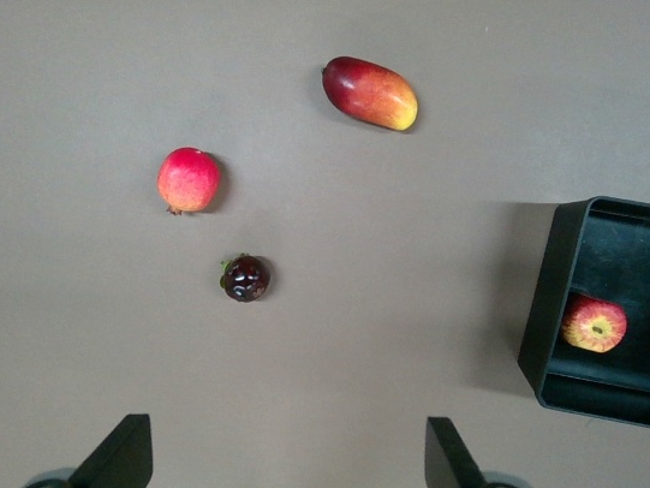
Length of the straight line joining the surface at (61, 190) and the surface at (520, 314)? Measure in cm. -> 64.7 centimeters
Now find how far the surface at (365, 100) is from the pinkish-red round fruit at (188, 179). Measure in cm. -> 23.1 centimeters
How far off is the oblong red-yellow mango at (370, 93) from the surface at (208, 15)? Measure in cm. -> 23.9 centimeters
